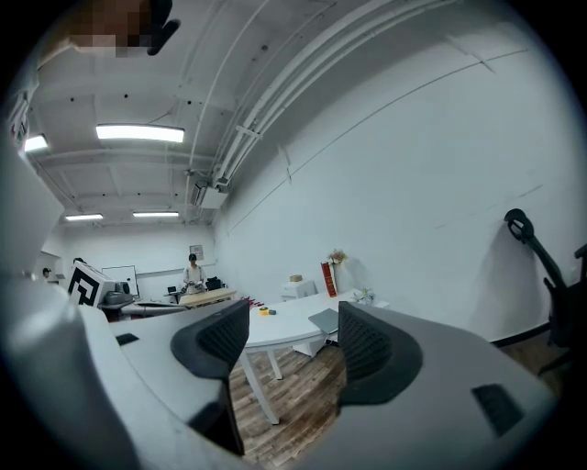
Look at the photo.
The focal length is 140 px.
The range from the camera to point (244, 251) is 2.90 metres.
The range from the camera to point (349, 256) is 1.23 metres.
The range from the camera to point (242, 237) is 2.94 metres.
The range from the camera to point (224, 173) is 2.38 metres.
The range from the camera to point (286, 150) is 1.82 metres.
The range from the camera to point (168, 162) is 2.12 metres.
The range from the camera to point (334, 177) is 1.31 metres.
